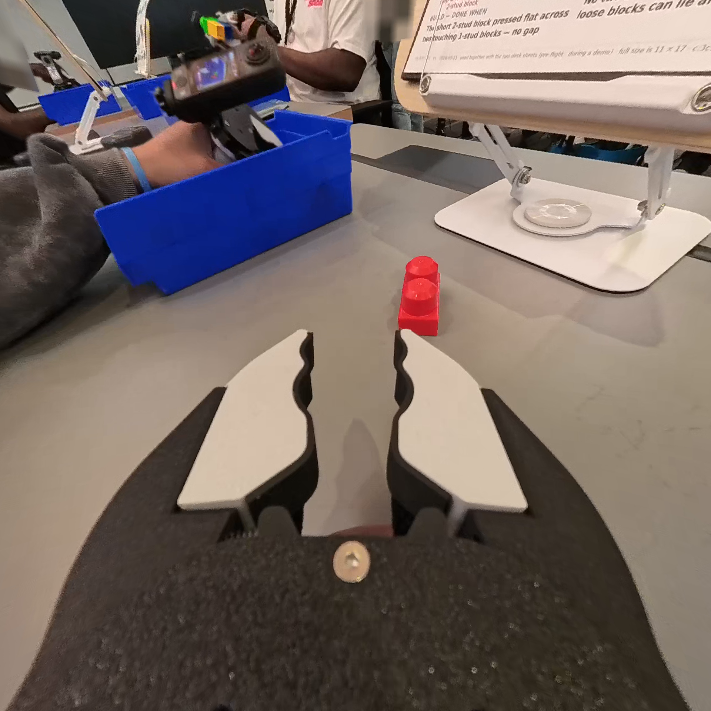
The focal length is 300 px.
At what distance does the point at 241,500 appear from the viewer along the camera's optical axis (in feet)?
0.20

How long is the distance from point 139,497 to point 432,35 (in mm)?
383

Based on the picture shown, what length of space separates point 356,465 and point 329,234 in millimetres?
304

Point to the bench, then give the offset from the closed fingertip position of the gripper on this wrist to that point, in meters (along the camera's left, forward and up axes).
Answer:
(577, 384), offset (-0.147, 0.054, -0.029)

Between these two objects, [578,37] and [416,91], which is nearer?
[578,37]

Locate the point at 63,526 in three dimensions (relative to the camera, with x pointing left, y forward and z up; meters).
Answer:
(0.180, 0.184, -0.106)

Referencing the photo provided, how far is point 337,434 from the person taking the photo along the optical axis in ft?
0.65

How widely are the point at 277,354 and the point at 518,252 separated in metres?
0.29

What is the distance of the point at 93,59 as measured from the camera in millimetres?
2779

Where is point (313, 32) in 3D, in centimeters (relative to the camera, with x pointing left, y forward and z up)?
(14.0, 100.5, 108.9)

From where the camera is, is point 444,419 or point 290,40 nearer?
point 444,419

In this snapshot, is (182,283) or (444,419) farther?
(182,283)

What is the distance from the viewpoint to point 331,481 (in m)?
0.18

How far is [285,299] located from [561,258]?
0.27m

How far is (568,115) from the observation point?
0.19 metres

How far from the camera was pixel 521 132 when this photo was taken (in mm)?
2479

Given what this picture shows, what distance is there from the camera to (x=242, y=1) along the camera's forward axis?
2.73 metres

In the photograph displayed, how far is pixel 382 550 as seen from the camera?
0.166 ft

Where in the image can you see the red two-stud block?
(420,298)
